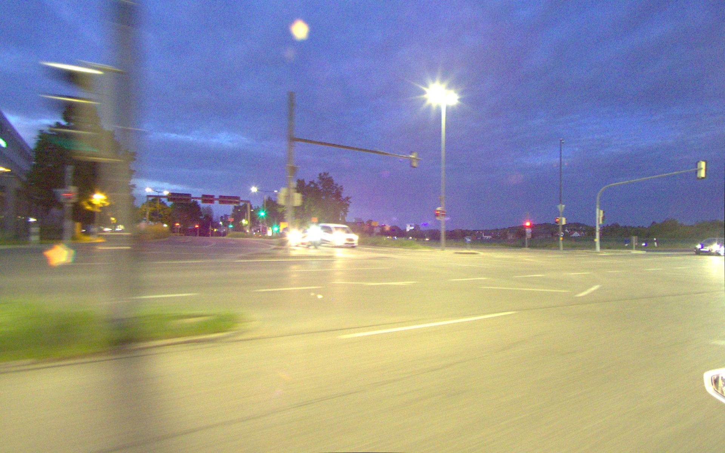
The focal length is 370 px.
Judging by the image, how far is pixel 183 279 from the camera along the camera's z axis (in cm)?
994

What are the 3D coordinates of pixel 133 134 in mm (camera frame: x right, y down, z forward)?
(-3040, -1189, 4867)

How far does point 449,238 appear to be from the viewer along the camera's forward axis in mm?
47217

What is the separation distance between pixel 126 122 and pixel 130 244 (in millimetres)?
1534

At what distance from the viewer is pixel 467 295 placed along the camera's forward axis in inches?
336

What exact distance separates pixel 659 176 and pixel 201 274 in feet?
108

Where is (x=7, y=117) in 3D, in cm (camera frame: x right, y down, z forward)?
(-4968, -1483, 5162)

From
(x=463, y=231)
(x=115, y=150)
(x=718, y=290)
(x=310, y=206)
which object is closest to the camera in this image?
(x=115, y=150)

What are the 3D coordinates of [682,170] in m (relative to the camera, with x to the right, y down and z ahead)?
(23.47, -4.15, 27.50)

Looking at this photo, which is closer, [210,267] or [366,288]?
[366,288]

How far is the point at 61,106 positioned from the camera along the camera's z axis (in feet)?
15.0

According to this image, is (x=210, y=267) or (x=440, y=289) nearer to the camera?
(x=440, y=289)

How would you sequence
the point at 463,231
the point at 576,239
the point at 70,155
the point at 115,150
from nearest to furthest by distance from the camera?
the point at 115,150 → the point at 463,231 → the point at 70,155 → the point at 576,239

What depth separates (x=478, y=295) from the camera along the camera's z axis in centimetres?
863

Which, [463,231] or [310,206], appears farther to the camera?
[310,206]

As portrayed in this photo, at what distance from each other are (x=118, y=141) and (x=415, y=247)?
25386 mm

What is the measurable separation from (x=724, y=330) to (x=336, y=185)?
6152 centimetres

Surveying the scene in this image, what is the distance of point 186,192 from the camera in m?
69.1

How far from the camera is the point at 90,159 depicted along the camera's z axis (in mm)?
4722

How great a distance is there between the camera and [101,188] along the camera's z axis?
37055 mm

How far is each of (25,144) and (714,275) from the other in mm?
88488

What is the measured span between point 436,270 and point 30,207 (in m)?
44.3

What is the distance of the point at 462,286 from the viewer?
978cm
